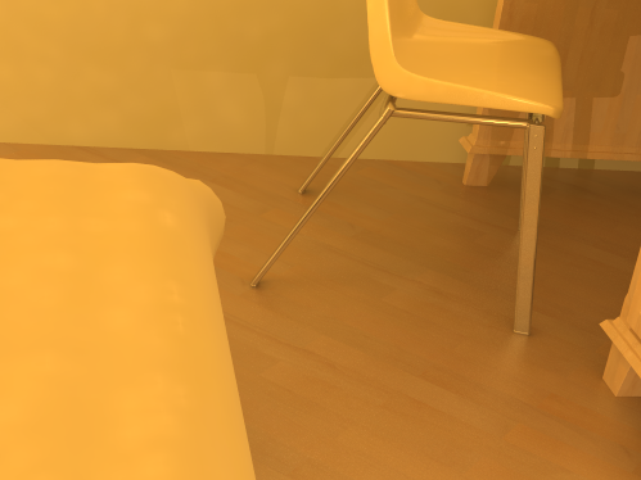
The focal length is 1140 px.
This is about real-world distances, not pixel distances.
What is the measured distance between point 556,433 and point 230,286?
2.28 ft

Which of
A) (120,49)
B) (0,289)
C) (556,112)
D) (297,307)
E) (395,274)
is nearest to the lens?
(0,289)

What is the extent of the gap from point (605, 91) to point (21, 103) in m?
1.38

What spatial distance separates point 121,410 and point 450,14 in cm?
194

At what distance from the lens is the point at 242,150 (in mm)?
2842

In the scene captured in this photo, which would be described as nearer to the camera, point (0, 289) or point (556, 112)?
point (0, 289)

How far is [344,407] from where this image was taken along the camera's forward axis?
1.86 metres

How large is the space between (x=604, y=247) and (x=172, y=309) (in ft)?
5.17

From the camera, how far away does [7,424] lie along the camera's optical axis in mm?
1008

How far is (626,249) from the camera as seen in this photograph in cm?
258

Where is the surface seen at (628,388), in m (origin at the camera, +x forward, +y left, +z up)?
(1.99, -0.54, -0.26)

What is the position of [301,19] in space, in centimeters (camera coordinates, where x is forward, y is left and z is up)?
(272, 5, 52)

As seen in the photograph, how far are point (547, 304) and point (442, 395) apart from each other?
0.46 meters

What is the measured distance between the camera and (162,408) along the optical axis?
1.05 metres

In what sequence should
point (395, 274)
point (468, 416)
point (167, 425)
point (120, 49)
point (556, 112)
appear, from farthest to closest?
1. point (120, 49)
2. point (395, 274)
3. point (556, 112)
4. point (468, 416)
5. point (167, 425)

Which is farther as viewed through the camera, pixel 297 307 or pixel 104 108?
pixel 104 108

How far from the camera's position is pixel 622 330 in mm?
1971

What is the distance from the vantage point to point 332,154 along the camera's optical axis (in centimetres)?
261

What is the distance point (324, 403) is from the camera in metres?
1.87

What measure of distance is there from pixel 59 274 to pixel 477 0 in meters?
1.76

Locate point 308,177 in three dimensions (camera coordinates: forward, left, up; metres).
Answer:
(2.64, 0.03, 0.14)

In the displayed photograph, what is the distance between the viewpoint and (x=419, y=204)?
2.68 m

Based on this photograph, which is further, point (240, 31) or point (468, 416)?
point (240, 31)
